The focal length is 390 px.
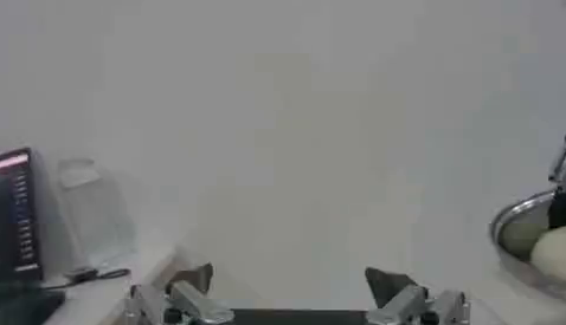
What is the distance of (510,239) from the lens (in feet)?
1.449

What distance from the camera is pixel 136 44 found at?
70.2 centimetres

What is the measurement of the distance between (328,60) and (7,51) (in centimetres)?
60.7

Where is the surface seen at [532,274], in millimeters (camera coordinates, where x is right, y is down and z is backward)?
(208, 94, -328)

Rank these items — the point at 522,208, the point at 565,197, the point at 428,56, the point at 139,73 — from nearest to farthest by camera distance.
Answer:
the point at 565,197, the point at 522,208, the point at 428,56, the point at 139,73

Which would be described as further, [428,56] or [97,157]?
[97,157]

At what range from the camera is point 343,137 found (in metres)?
0.684

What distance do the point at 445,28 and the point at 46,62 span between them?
712mm

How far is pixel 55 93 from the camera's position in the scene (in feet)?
2.400

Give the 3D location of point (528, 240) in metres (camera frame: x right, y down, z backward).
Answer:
(0.286, 0.091, -0.458)

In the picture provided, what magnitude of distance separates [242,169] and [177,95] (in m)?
0.179

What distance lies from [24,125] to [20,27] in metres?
0.184

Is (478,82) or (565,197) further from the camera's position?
(478,82)

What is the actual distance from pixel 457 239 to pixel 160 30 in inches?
25.22

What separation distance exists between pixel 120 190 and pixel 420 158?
55.7cm

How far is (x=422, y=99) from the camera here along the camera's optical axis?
2.171 feet

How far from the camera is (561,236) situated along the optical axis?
367mm

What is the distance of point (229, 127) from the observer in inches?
27.66

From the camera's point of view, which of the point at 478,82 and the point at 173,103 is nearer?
the point at 478,82

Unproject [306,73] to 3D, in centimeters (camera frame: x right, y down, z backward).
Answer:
(3.9, -15.1, -67.6)

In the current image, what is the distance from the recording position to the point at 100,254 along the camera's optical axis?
71.7 centimetres

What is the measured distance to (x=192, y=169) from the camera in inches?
28.35

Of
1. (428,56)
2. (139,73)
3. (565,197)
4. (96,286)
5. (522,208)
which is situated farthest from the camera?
(139,73)
